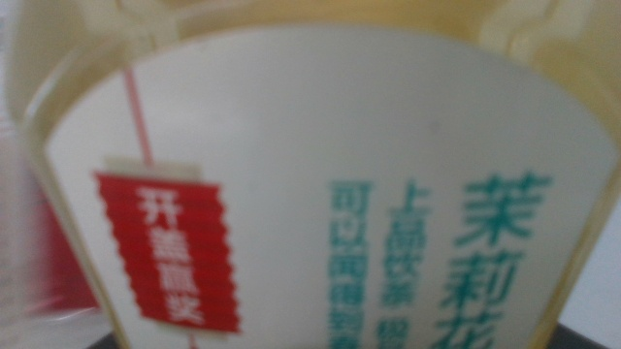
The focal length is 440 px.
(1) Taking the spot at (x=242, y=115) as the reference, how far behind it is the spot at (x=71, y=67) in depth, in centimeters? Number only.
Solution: 8.6
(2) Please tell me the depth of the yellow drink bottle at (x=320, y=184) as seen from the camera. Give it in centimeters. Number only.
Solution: 7.4
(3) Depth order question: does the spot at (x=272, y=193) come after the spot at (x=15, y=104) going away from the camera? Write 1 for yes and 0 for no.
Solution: 0
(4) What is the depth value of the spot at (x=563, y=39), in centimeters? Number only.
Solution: 21.2
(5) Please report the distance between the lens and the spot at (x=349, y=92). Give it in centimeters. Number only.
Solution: 7.4
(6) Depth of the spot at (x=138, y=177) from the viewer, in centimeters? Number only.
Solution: 8.5
